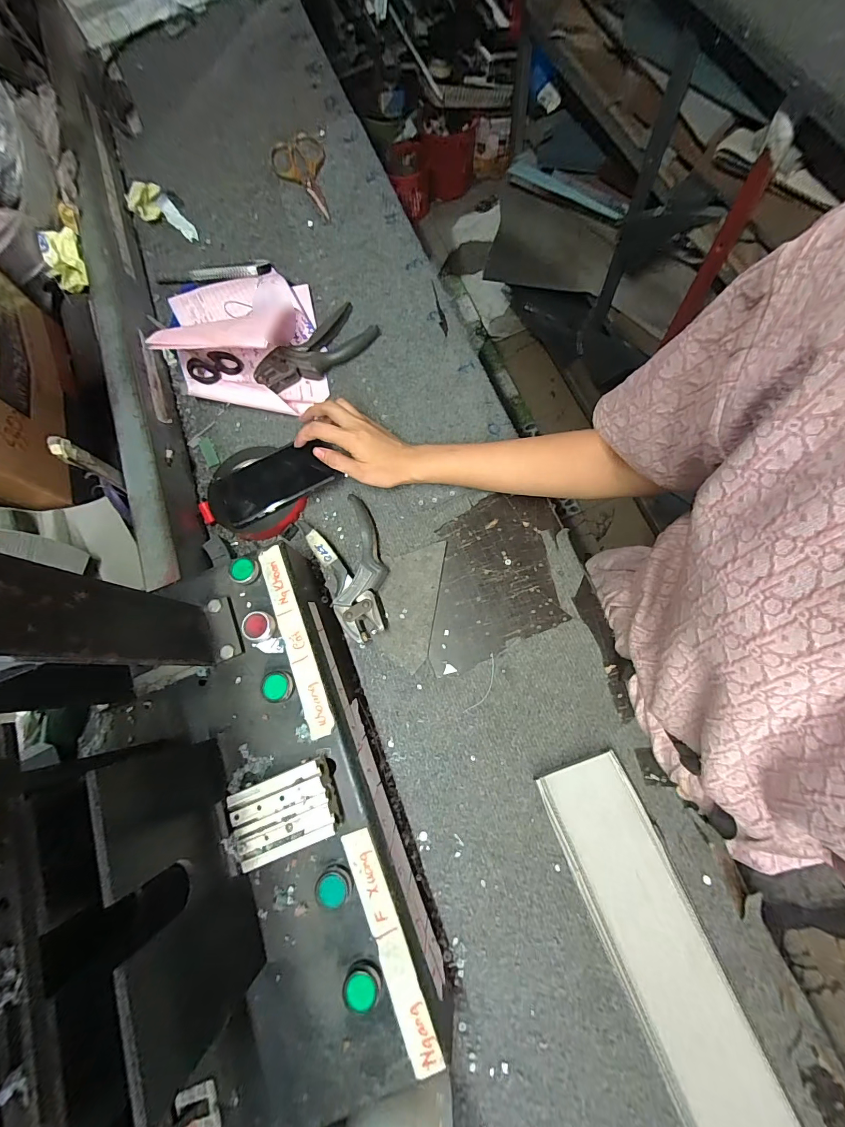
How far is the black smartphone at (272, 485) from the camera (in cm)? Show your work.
Opposite edges: (207, 502), (322, 444)
Real size across the line of sight ≈ 15.7 cm
Size in pixels = √((322 - 207)² + (502 - 444)²) = 129 px
Focal length ≈ 400 px
Depth = focal length · real size / size in pixels = 400 · 15.7 / 129 = 48.7 cm
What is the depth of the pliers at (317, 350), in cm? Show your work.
Opposite edges: (272, 391), (375, 325)
Real size across the line of sight ≈ 16.8 cm
Size in pixels = √((375 - 272)² + (391 - 325)²) = 122 px
Depth = focal length · real size / size in pixels = 400 · 16.8 / 122 = 55.1 cm
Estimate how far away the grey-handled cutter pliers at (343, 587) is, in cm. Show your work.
Opposite edges: (308, 522), (357, 644)
Real size across the line of sight ≈ 15.6 cm
Size in pixels = √((357 - 308)² + (644 - 522)²) = 131 px
Depth = focal length · real size / size in pixels = 400 · 15.6 / 131 = 47.6 cm
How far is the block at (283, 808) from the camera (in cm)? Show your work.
Opposite edges: (230, 839), (336, 792)
Real size across the line of sight ≈ 9.9 cm
Size in pixels = √((336 - 230)² + (839 - 792)²) = 116 px
Depth = focal length · real size / size in pixels = 400 · 9.9 / 116 = 34.1 cm
